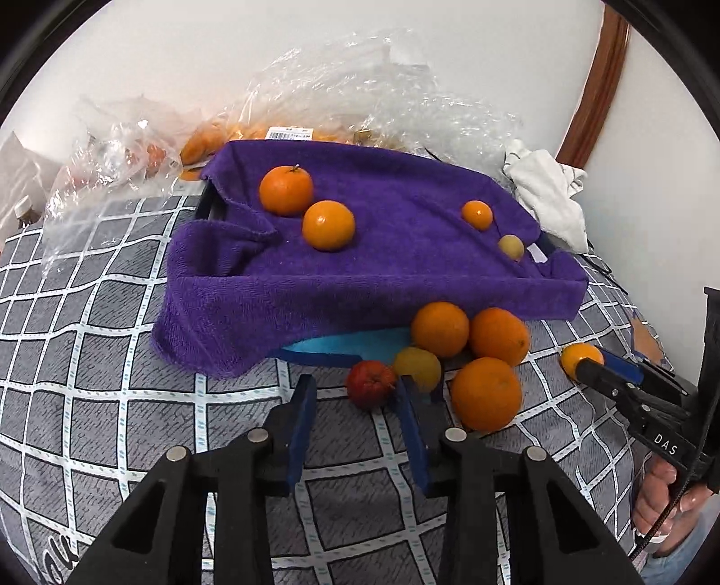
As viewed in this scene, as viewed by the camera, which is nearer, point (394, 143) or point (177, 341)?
point (177, 341)

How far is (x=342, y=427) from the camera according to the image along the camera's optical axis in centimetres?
11.9

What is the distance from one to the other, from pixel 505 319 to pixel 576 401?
103mm

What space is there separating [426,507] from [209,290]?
135 millimetres

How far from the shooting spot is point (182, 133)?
0.659 ft

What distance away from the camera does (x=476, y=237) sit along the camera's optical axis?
0.789 feet

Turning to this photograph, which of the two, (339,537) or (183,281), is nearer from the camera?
(339,537)

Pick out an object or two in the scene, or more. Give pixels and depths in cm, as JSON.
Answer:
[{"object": "red fruit", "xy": [370, 384], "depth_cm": 11.9}]

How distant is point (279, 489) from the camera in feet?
0.206

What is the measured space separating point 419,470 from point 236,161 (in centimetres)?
26.5

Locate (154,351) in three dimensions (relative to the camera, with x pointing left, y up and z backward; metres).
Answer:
(0.104, -0.020, -0.114)

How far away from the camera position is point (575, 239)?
291 millimetres

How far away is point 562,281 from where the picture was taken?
18.5 centimetres

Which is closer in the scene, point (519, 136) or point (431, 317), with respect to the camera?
point (431, 317)

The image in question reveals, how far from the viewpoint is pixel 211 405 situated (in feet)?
0.358

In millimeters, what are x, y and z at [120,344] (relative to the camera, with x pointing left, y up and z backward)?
(129, -18, -110)

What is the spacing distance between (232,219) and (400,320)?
0.130 m

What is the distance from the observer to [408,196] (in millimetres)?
270
